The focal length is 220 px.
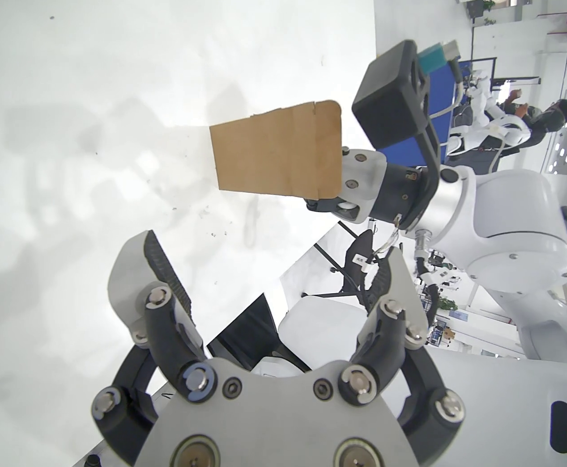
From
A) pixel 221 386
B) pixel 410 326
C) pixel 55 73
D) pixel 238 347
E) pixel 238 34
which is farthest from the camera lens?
pixel 238 347

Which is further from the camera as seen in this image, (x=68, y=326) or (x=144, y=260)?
(x=68, y=326)

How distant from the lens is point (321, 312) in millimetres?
496

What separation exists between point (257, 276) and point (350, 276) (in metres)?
1.277

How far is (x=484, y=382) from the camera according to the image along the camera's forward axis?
0.309 m

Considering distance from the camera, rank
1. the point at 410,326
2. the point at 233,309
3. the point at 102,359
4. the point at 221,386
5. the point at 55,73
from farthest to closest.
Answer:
the point at 233,309 → the point at 102,359 → the point at 55,73 → the point at 410,326 → the point at 221,386

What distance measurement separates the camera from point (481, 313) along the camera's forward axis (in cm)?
561.4

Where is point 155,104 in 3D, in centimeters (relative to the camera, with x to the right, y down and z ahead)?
(-13.4, -13.5, 21.6)

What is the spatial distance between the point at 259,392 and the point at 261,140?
215mm

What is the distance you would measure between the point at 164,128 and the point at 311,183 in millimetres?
172

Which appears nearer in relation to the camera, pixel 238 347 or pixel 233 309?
pixel 233 309

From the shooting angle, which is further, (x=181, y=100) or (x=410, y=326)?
(x=181, y=100)

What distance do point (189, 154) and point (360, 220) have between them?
0.693ft

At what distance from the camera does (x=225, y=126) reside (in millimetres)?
247

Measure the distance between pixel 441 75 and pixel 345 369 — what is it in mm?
1572

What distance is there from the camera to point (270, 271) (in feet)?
1.362

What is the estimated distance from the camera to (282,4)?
0.313 meters

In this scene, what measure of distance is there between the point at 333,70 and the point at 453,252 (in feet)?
1.454

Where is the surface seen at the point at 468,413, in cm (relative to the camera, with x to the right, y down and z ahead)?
(27.3, 26.3, 28.2)

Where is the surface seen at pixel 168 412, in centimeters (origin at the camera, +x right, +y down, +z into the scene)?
(-3.0, 4.6, 5.1)

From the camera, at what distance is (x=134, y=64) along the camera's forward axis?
0.193m

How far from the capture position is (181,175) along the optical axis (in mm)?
252

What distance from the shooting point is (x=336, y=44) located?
437 mm
